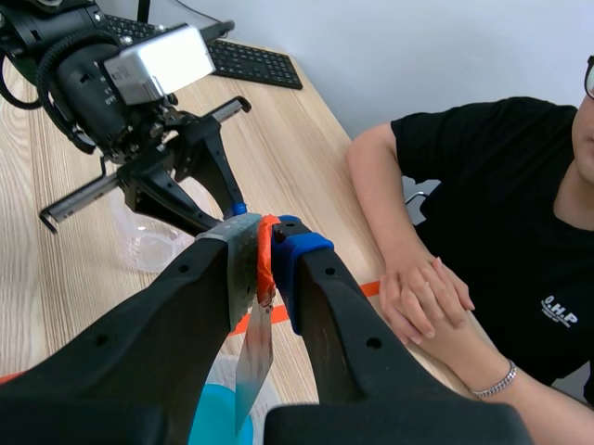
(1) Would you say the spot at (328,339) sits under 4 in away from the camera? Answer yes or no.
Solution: Yes
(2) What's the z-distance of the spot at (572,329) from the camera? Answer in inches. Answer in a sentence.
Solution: It's 21.1 in away.
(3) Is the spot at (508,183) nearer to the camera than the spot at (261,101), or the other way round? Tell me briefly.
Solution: the spot at (508,183)
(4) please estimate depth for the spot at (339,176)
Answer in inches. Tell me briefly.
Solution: Around 26.6 in.
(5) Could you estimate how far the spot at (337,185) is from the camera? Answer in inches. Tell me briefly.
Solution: Approximately 25.8 in.
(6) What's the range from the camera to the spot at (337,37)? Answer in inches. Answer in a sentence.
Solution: It's about 33.1 in away.
